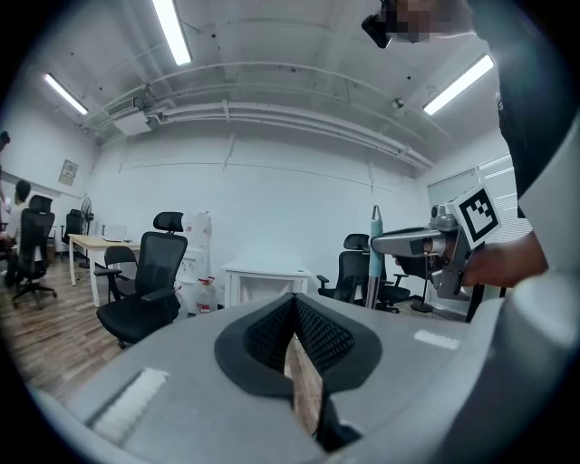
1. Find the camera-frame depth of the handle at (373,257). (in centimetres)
19.7cm
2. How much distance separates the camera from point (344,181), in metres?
2.054m
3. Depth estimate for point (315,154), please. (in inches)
80.0in
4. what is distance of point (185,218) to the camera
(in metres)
1.461m
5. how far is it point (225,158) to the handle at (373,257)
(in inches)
90.0in
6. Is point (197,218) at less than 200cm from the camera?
yes
